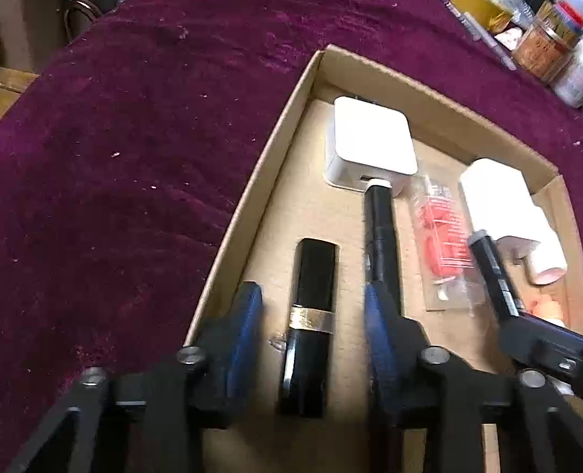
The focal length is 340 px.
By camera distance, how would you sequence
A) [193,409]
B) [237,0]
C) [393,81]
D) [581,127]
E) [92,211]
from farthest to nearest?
[581,127] → [237,0] → [393,81] → [92,211] → [193,409]

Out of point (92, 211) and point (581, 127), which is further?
point (581, 127)

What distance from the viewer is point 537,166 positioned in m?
0.195

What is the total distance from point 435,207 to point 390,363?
11.6 centimetres

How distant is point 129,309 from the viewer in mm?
123

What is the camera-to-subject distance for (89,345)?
0.366 feet

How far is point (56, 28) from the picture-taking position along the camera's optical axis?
31.61 inches

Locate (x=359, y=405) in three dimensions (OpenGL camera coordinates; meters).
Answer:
(0.028, -0.073, -0.129)

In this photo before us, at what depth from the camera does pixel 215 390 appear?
0.243 ft

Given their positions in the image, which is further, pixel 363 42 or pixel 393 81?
pixel 363 42

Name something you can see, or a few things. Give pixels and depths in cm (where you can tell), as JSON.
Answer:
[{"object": "white square charger", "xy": [372, 147], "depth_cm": 16.5}, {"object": "gold band", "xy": [309, 324]}, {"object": "shallow cardboard box", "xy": [254, 187], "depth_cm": 12.7}, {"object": "red packet", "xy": [443, 243], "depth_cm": 16.1}, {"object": "long black marker", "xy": [383, 243], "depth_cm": 15.1}]

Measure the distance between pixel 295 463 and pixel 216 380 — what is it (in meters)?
0.068

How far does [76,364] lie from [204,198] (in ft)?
0.311

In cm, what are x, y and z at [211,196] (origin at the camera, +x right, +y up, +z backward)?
(-3.8, 1.9, -15.5)

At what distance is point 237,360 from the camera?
8.4 centimetres

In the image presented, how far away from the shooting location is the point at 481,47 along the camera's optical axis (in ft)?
1.128

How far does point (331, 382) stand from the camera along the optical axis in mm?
131

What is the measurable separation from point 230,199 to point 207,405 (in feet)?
0.342
